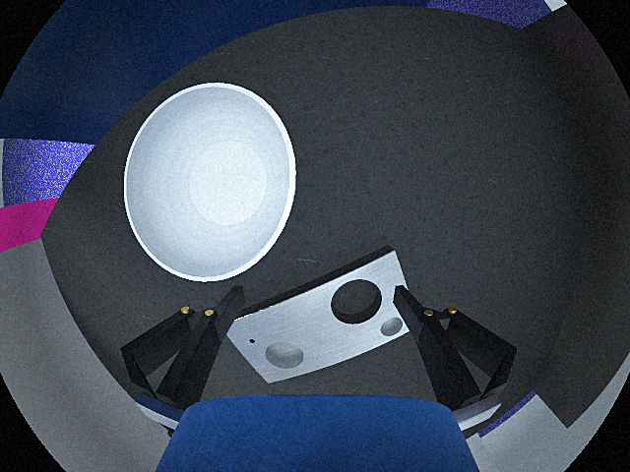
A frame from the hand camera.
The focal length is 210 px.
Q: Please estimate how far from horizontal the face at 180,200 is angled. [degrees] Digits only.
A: 46
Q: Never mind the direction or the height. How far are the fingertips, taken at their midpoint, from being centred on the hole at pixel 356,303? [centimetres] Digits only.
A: 3.9
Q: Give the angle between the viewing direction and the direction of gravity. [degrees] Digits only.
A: 12
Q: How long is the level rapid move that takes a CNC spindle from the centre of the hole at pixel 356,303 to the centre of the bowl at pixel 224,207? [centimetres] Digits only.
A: 14.0
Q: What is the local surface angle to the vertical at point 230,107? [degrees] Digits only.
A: 18
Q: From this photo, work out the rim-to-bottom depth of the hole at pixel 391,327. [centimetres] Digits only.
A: 0.8
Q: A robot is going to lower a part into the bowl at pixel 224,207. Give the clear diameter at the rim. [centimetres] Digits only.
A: 11.0
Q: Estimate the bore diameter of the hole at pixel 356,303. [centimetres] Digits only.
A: 4.2
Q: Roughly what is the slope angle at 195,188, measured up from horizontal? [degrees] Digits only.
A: 1
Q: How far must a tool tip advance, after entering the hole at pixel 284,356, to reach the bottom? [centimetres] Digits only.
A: 1.0
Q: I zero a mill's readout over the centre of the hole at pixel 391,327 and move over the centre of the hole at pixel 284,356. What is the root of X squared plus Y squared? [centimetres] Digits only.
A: 10.1
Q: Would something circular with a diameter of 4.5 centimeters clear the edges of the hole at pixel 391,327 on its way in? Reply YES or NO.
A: NO
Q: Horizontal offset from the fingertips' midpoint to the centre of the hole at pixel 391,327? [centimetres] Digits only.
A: 8.4
